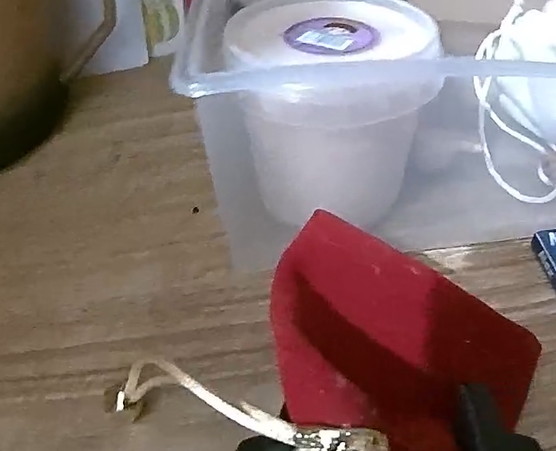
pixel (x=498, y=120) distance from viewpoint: 12.0 cm.
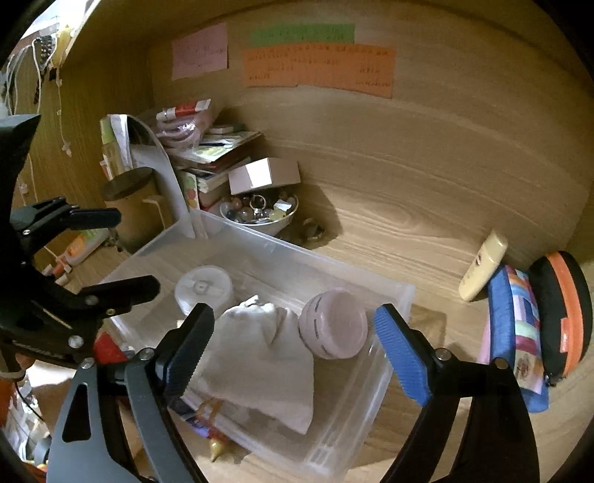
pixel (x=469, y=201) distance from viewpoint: 21.6 cm.
